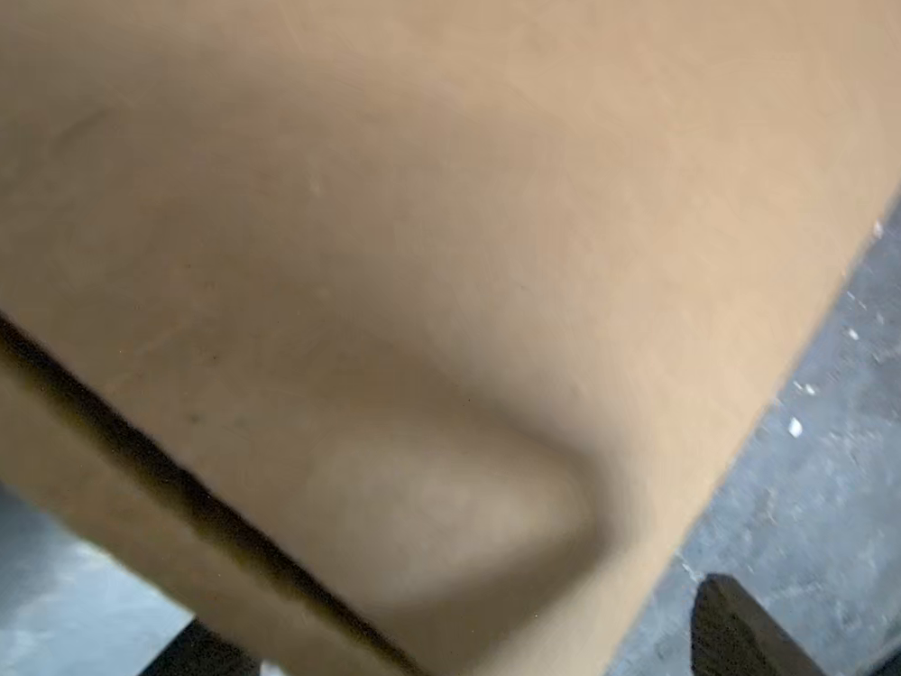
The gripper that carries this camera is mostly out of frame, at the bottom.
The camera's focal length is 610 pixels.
Which direction and how far sideways to align the fingertips with the cardboard located at (404, 103)?
left 9 millimetres
What distance along the pointing axis separates the jaws from the cardboard located at (404, 103)?
19 millimetres
